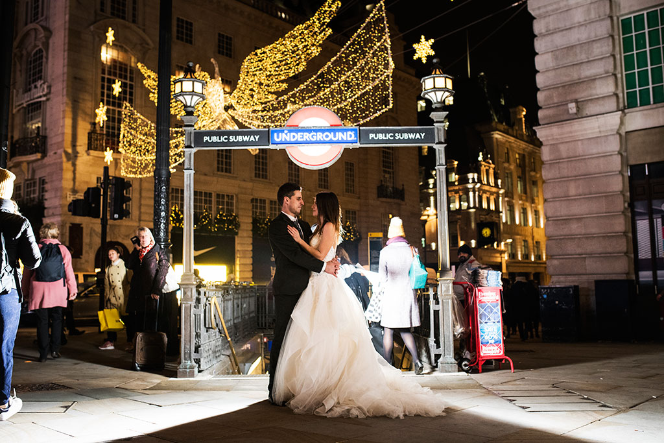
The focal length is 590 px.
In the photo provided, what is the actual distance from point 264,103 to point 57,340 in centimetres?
2359

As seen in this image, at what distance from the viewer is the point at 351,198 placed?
40.1 m

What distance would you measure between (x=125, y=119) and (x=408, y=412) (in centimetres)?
2625

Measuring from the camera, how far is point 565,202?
14453 millimetres

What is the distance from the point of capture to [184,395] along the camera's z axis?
6.74 metres

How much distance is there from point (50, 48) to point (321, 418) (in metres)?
27.9

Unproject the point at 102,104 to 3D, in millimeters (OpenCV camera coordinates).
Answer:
(-10988, -5626, 28047)

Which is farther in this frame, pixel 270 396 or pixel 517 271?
pixel 517 271

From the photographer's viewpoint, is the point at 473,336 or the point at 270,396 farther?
the point at 473,336

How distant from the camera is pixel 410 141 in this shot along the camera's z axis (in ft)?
28.2

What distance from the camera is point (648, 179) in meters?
13.3

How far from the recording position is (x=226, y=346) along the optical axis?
36.0 ft

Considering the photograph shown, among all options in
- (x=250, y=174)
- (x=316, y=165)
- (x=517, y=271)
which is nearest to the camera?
(x=316, y=165)

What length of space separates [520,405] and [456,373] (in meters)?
2.33

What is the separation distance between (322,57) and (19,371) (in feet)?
105

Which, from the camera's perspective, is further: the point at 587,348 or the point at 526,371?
the point at 587,348

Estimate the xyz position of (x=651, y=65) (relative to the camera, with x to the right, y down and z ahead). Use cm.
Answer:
(731, -358, 1339)

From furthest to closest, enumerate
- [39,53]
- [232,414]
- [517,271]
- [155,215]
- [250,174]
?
[517,271] > [250,174] > [39,53] > [155,215] > [232,414]

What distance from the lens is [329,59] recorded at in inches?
1505

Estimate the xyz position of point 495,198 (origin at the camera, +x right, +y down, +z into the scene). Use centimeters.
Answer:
(1773, -246, 6334)

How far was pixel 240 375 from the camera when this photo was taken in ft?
27.0

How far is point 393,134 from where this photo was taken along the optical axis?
866cm

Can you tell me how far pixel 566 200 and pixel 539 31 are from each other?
4372 mm
